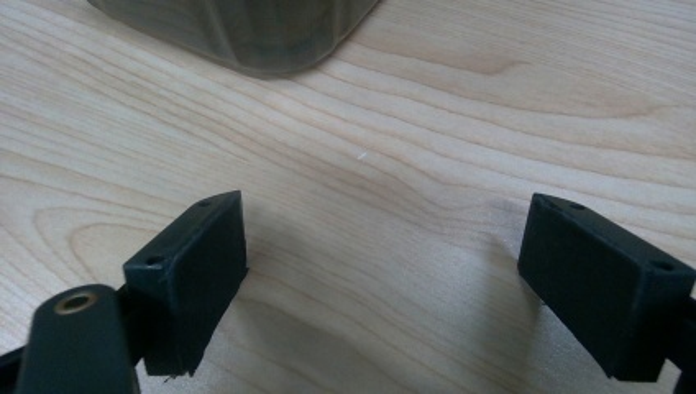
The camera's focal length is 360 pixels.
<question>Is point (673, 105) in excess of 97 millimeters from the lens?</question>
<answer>Yes.</answer>
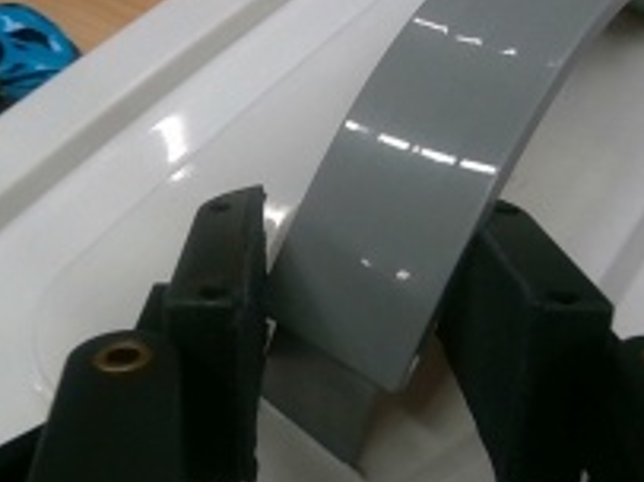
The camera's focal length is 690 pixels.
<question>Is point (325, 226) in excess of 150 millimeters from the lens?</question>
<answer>No.</answer>
